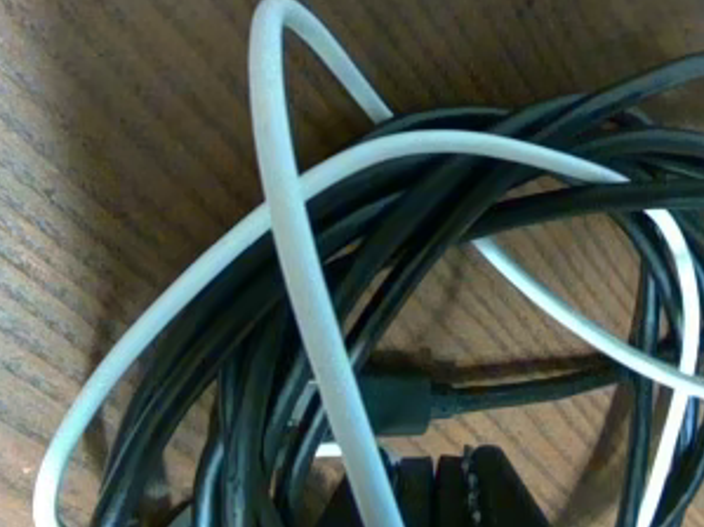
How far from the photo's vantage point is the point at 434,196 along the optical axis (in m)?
0.116

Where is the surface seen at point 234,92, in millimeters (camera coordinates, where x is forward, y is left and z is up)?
(113, 17, 25)

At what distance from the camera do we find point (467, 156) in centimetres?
11.6

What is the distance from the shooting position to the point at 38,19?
10.0cm

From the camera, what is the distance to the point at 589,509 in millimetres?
187

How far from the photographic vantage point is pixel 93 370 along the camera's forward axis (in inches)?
4.82

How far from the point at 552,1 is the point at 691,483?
110 millimetres

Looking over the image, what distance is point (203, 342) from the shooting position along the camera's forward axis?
0.115m

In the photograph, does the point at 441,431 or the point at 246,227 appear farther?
the point at 441,431

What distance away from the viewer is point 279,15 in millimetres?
103

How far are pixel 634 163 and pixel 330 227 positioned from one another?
0.055m

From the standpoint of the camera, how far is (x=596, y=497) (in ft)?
0.612

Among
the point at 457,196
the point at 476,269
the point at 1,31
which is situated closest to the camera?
the point at 1,31

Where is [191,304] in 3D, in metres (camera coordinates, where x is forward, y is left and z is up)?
(0.116, 0.023, -0.006)

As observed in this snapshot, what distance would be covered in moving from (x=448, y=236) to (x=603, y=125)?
0.037m

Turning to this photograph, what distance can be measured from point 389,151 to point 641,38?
0.061m

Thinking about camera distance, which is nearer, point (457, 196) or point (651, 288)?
point (457, 196)

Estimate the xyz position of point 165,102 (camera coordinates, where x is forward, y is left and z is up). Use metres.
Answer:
(0.110, 0.026, 0.023)

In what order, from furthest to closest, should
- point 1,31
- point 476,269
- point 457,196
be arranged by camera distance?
1. point 476,269
2. point 457,196
3. point 1,31

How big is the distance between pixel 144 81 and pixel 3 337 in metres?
0.042

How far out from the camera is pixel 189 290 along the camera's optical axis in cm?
10.9

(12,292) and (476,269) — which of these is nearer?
(12,292)

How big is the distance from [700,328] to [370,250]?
0.079 m
